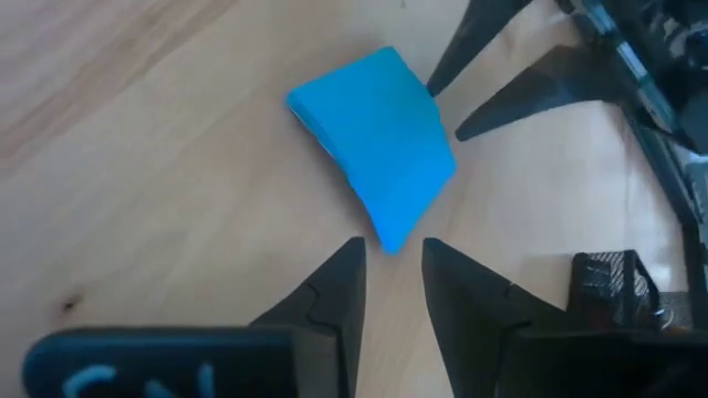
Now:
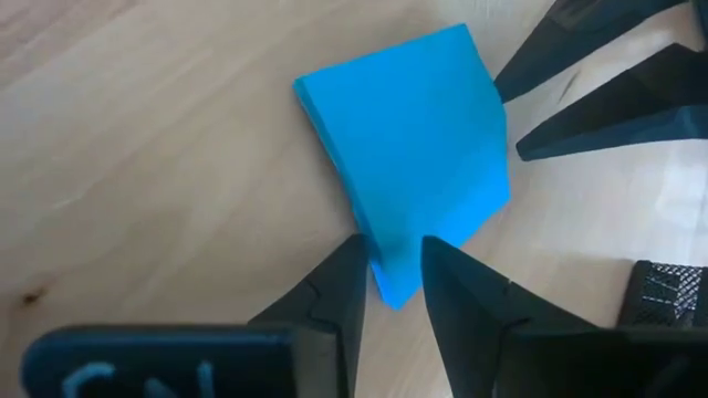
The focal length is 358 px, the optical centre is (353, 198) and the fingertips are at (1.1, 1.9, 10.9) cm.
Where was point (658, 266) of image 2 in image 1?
[592, 256]
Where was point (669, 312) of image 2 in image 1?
[605, 293]
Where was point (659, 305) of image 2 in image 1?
[597, 289]
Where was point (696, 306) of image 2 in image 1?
[624, 285]
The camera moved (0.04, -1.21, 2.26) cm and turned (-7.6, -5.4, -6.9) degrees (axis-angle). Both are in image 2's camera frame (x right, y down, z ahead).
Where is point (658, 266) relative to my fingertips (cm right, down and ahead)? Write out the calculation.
Match in image 1: (592, 256)
Lens distortion: small
Corrected for the turn = (592, 256) rotated by (7.6, 5.4, 6.9) degrees = (632, 242)
Disparity in x = 632 - 658 = -26 px
Pixels from centre = 632 - 353 = 279 px
Depth = (focal length * move right - pixels from centre * move ahead) / disparity = (358 * 0.04 - 279 * 2.26) / (-26) = (14.32 - 630.54) / (-26) = -616.22 / (-26) = 23.7 cm
Right of the camera: about 20.5 cm
Down from the camera: about 4.6 cm
Offset = (right, down, depth) - fingertips = (20.5, 4.6, 23.7) - (1.1, 1.9, 10.9) = (19.4, 2.7, 12.8) cm
Is that point where the fingertips would close? no
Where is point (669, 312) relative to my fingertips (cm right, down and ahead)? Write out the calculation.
Match in image 1: (605, 293)
Lens distortion: small
Corrected for the turn = (605, 293) rotated by (7.6, 5.4, 6.9) degrees = (638, 281)
Disparity in x = 638 - 669 = -31 px
Pixels from centre = 638 - 353 = 285 px
Depth = (focal length * move right - pixels from centre * move ahead) / disparity = (358 * 0.04 - 285 * 2.26) / (-31) = (14.32 - 644.1) / (-31) = -629.78 / (-31) = 20.3 cm
Right of the camera: about 18.2 cm
Down from the camera: about 6.6 cm
Offset = (right, down, depth) - fingertips = (18.2, 6.6, 20.3) - (1.1, 1.9, 10.9) = (17.1, 4.7, 9.4) cm
Is that point where the fingertips would close? no
